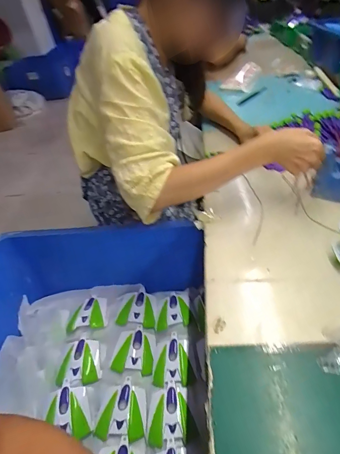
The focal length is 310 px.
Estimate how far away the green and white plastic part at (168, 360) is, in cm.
64.9
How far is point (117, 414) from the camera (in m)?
0.58
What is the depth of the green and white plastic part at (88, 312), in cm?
73.9
